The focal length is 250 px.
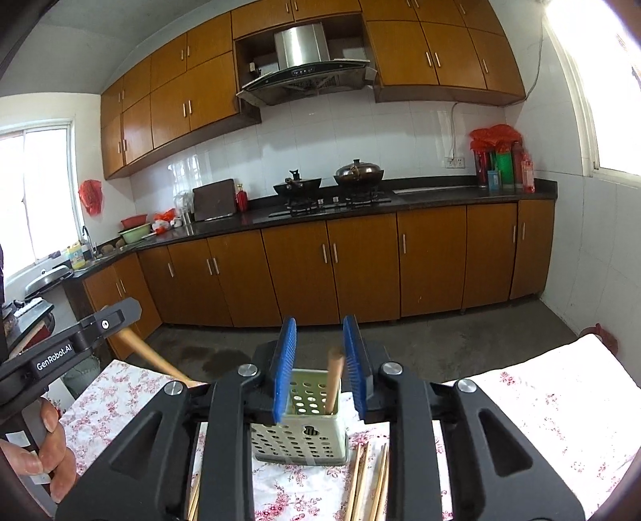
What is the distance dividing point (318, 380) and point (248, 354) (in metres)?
1.360

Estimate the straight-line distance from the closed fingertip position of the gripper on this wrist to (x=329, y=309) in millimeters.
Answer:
1400

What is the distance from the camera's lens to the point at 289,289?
148.4cm

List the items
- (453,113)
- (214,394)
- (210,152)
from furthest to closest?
(210,152) > (453,113) > (214,394)

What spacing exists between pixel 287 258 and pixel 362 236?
0.446 metres

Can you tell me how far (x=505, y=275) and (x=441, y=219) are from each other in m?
0.625

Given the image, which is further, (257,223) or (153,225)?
(153,225)

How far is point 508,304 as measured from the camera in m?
1.366

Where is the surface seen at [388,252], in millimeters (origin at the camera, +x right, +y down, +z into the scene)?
(372, -45, 1323)

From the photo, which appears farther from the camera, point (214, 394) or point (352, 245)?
point (352, 245)

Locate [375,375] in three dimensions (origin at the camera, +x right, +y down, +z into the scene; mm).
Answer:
(19, 39, 77)

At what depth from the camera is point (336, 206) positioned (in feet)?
4.485

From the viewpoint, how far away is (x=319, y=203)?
147.3 cm

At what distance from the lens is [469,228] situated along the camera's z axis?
1.203 meters

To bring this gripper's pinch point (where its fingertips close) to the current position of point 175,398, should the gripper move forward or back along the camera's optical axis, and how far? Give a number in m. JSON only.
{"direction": "back", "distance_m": 0.068}

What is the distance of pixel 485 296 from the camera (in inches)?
52.41

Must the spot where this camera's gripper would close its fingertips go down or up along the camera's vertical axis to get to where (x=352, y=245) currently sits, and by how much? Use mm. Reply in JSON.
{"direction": "up", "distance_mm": 118}

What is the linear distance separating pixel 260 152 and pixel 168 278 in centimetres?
119.9

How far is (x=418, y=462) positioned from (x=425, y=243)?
1362mm

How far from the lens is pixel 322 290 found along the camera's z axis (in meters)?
1.458

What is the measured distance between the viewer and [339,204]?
1391mm

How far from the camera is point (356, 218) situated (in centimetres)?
128.3

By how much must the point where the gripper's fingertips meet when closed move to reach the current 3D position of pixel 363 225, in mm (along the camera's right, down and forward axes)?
(229, -220, 1162)

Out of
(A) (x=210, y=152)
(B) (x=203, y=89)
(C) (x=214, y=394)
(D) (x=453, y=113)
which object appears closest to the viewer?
(C) (x=214, y=394)

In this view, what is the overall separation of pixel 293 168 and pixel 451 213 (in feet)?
3.840

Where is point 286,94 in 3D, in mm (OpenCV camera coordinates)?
(-236, -1159, 1436)

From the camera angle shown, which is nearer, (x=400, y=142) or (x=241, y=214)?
(x=400, y=142)
